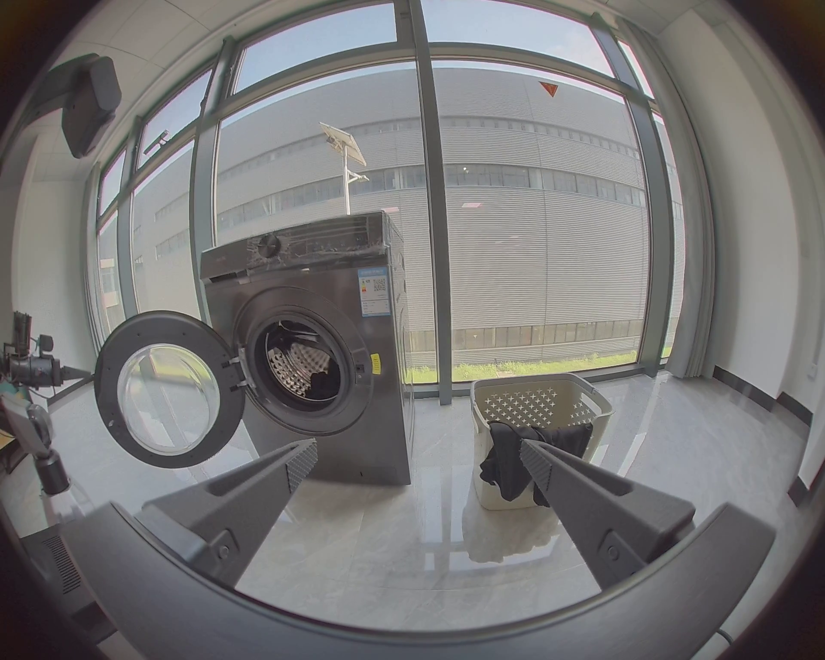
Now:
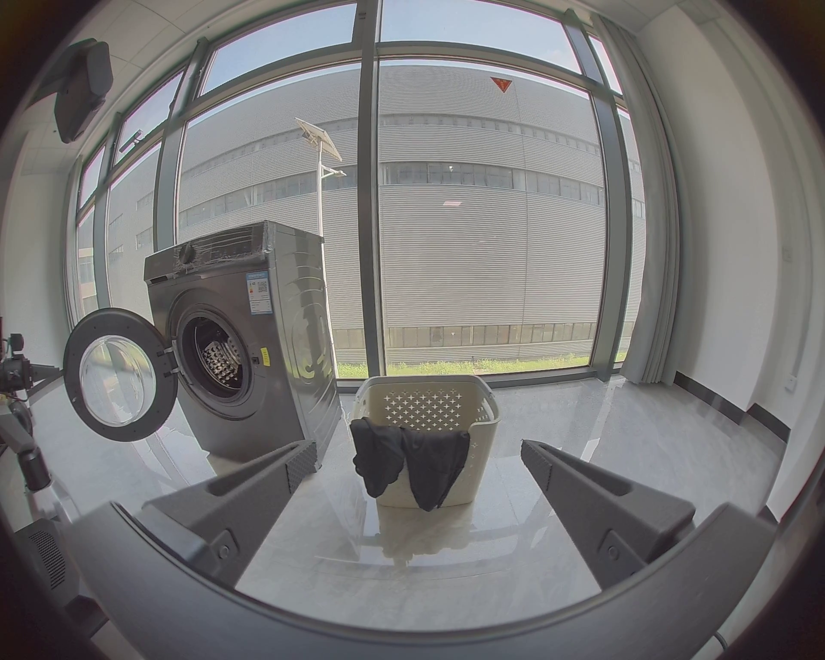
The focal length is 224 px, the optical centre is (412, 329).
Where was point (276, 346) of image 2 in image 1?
[390, 352]
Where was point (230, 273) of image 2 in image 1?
[333, 269]
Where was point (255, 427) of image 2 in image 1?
[345, 442]
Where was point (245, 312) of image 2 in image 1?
[353, 314]
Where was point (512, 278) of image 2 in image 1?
[572, 278]
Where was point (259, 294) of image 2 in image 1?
[375, 293]
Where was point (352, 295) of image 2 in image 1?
[420, 297]
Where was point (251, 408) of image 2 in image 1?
[344, 422]
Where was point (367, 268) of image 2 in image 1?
[442, 269]
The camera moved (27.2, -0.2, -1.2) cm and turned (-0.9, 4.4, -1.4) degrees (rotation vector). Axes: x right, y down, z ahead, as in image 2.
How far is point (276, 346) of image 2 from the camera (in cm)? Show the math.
In image 1: (390, 352)
Lens distortion: too large to triangulate
Estimated depth ≈ 54.6 cm
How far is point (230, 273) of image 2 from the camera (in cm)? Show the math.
In image 1: (333, 269)
Lens distortion: too large to triangulate
Estimated depth ≈ 48.3 cm
